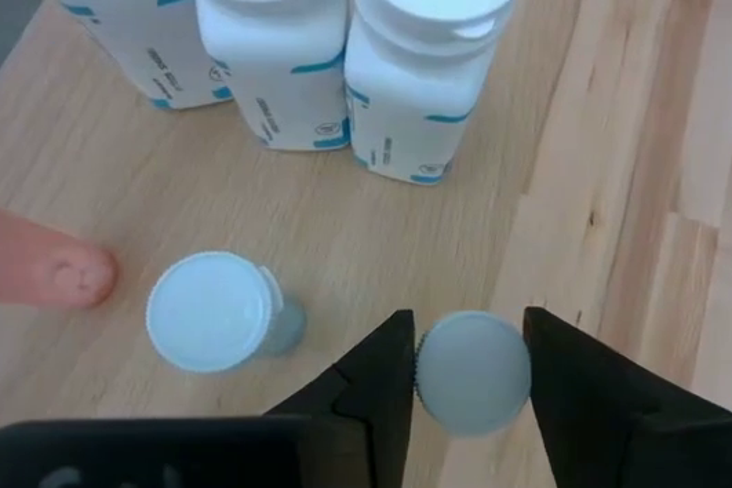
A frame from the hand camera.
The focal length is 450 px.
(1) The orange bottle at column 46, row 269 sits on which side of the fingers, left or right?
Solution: left
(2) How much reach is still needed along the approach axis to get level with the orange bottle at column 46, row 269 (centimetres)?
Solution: 1.7
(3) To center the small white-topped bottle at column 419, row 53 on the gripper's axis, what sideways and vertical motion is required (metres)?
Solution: left 0.012 / up 0.064
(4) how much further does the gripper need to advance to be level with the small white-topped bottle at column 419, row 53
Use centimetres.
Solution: 1.6
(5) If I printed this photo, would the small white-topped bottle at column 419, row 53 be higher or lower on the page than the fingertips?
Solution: higher
